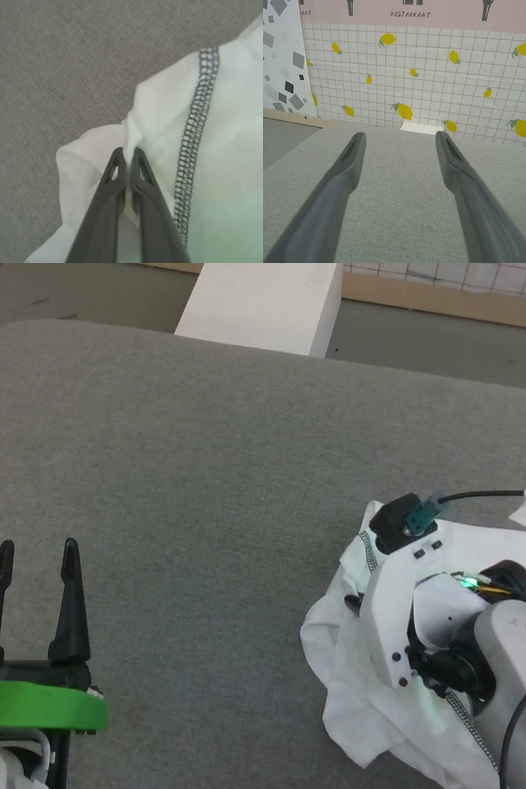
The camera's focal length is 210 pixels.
Comparing how far the spot at (65,125) and the spot at (13,37) are from the camera, the farther is the spot at (13,37).
The spot at (13,37) and the spot at (1,120) sit about 7.0 cm from each other.
The segment joining the spot at (46,90) and the spot at (155,24) has a length of 9.0 cm.
Looking through the camera, the spot at (45,44) is about 15.3 cm away.
Measured in 3D, the distance from the spot at (65,125) to the spot at (45,44) is 6.8 cm.
The estimated depth of the spot at (46,90) from the camera is 14.6 cm.
